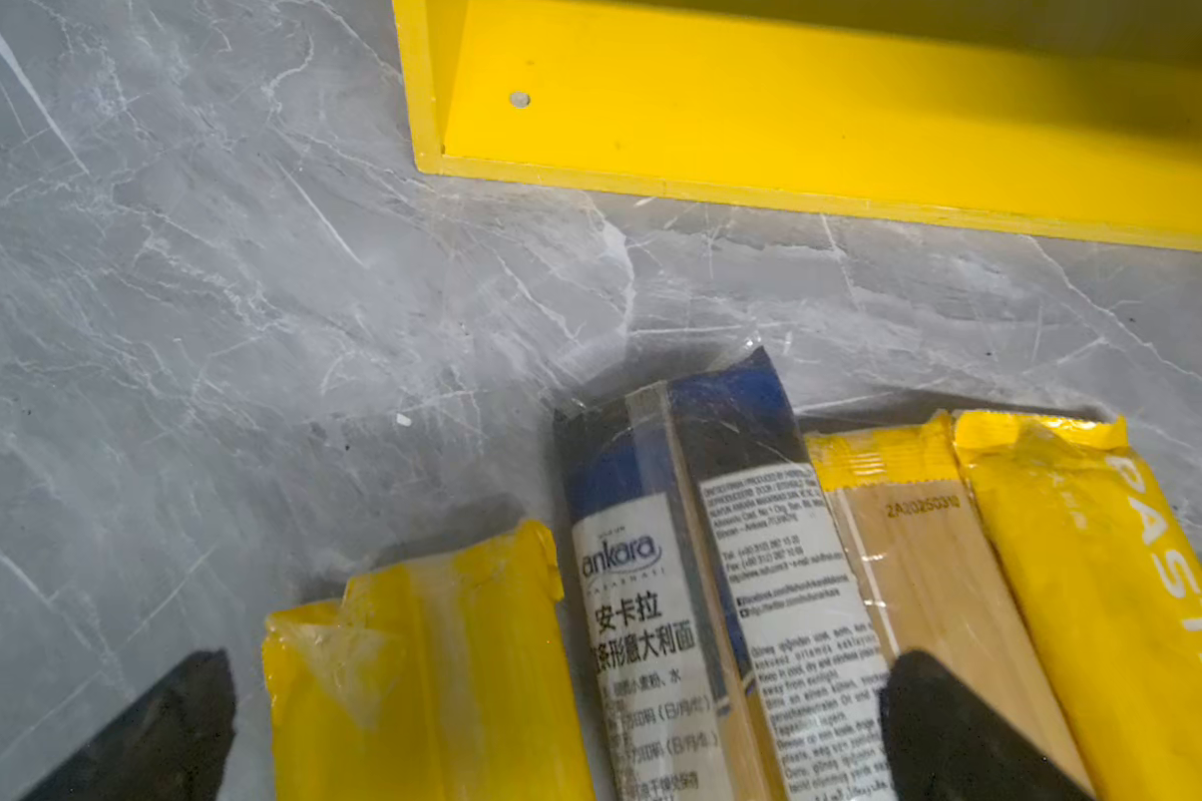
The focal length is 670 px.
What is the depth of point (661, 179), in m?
0.30
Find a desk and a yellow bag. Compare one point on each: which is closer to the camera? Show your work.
Desk: pixel (59, 223), depth ~ 27.4 cm
Yellow bag: pixel (420, 689), depth ~ 18.1 cm
Depths: 18.1 < 27.4
Closer to the camera: yellow bag
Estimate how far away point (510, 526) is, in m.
0.23
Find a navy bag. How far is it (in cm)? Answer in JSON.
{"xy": [679, 637], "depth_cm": 18.8}
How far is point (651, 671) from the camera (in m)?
0.19
